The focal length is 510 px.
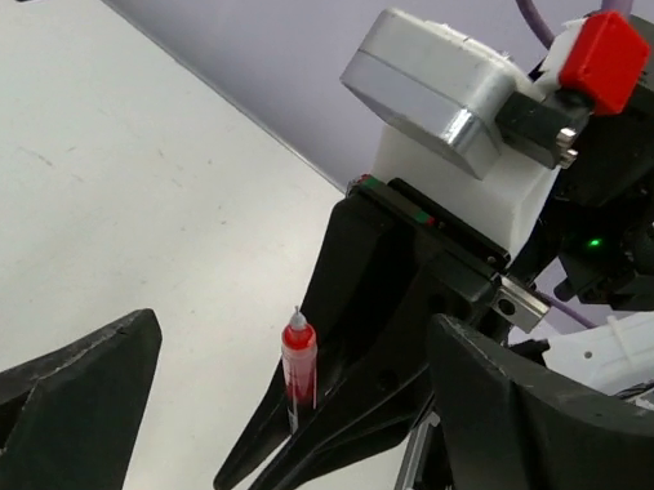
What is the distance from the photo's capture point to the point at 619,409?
79mm

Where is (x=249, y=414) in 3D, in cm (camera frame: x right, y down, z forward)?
(-7.0, 15.3, 44.9)

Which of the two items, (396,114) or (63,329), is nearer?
(396,114)

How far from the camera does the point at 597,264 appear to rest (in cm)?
25.0

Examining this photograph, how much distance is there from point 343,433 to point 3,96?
1.704ft

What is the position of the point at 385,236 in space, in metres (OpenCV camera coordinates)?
(0.019, -0.003, 0.170)

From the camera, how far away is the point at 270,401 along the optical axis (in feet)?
0.62

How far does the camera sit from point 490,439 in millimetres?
100

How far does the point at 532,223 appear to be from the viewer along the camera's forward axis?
0.16m

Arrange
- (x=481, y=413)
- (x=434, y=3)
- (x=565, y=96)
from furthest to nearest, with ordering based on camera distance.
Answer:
(x=434, y=3) → (x=565, y=96) → (x=481, y=413)

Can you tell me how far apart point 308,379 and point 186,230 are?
15.99 inches

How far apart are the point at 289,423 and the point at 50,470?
0.375 feet

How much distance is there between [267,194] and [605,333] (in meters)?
0.40

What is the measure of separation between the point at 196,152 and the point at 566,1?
44.3cm

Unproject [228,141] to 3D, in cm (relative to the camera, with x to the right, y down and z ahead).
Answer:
(-12.7, -13.4, 65.8)

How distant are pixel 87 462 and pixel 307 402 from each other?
0.278 feet

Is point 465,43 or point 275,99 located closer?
point 465,43

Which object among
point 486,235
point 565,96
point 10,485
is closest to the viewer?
point 10,485

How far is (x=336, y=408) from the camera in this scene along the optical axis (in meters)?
0.18

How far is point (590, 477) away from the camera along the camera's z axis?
2.54 inches

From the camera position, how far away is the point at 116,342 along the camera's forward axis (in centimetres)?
11.9

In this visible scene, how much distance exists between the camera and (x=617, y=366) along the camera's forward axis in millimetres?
437

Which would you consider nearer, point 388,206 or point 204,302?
point 388,206
